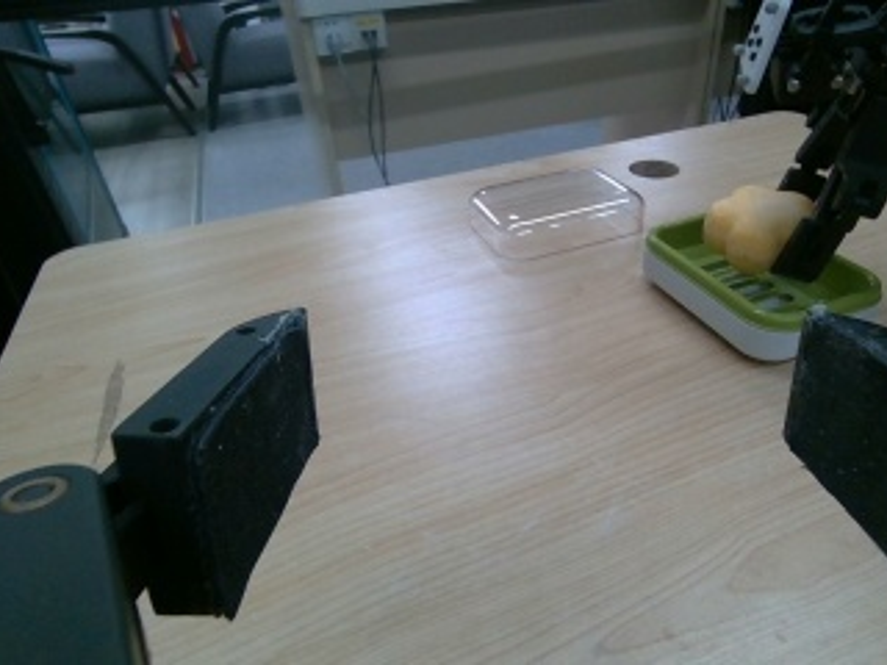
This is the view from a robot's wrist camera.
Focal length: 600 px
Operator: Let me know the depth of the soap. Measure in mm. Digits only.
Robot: 345
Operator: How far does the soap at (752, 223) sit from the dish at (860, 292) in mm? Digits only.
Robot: 74
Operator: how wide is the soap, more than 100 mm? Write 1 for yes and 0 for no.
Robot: 0
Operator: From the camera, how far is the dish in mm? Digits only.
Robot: 344
